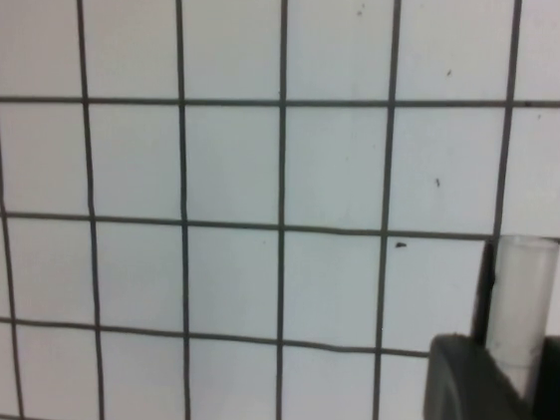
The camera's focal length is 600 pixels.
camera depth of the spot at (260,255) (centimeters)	38
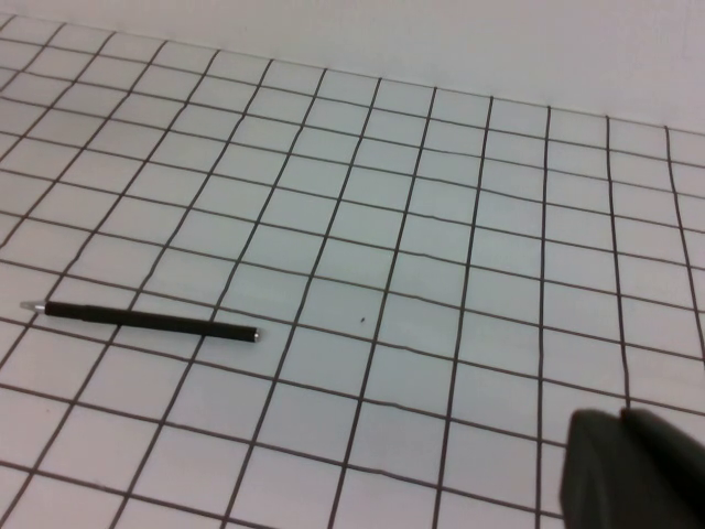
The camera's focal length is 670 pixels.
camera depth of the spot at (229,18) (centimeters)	64
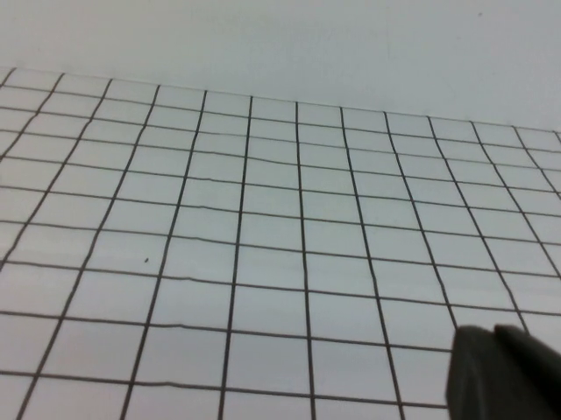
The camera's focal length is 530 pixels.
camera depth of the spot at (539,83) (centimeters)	64
